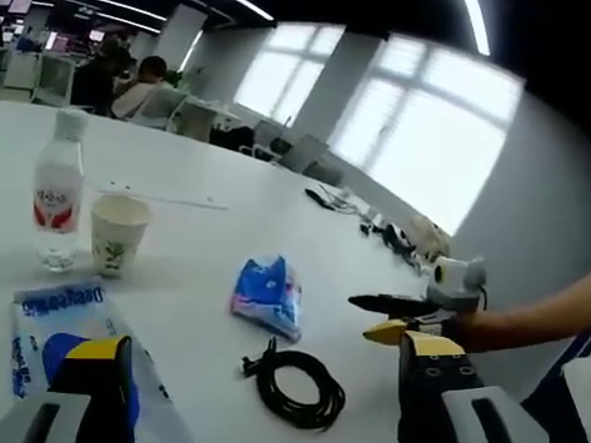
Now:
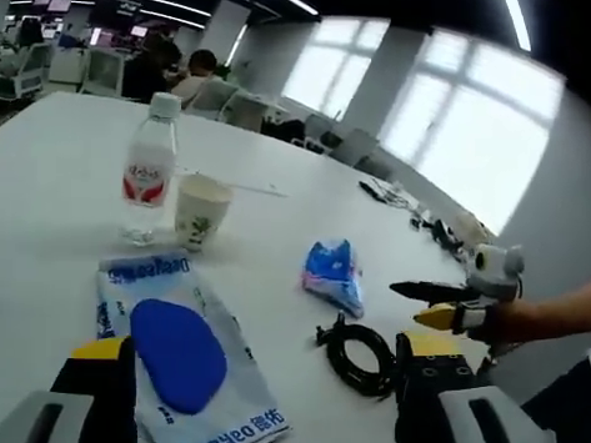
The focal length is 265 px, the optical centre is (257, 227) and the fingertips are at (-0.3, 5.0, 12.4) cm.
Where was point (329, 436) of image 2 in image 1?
out of view
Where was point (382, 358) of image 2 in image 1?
[323, 386]
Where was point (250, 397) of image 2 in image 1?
[165, 439]
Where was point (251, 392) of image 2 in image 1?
[166, 433]
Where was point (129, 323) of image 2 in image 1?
[41, 360]
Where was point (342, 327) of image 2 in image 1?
[274, 355]
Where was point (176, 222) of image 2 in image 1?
[93, 246]
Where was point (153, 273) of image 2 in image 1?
[66, 305]
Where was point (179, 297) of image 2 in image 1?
[91, 330]
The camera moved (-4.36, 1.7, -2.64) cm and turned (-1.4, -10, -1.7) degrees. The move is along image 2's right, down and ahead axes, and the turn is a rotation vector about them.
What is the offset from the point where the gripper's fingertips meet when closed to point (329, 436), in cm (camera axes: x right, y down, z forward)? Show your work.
In image 1: out of view, so can't triangulate
Depth by eye ≈ 18.5 cm
Right of the camera ≈ 6.8 cm
Down from the camera ≈ 19.7 cm
Offset = (right, down, depth) − fingertips = (6.8, 19.7, 18.5) − (-0.3, 5.0, 12.4) = (7.1, 14.7, 6.1) cm
Would the fingertips close on that exact spot? no
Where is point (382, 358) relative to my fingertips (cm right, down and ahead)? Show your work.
In image 1: (323, 386)
Lens distortion: large, but it mostly cancels out here
Without the rotation = (323, 386) rotated by (1.4, 10, 1.7) degrees = (368, 389)
Shift in y = 389 − 358 = 31 px
Pixels from centre = 389 − 227 = 162 px
Depth = (focal length × move down − pixels from centre × move ahead) / shift = (265 × 1.7 − 162 × (-2.64)) / 31 = (450.5 − (-427.68)) / 31 = 878.18 / 31 = 28.3 cm
Right of the camera ≈ 16.2 cm
Down from the camera ≈ 17.0 cm
Offset = (right, down, depth) − fingertips = (16.2, 17.0, 28.3) − (-0.3, 5.0, 12.4) = (16.5, 12.0, 15.9) cm
Would the fingertips close on that exact spot? no
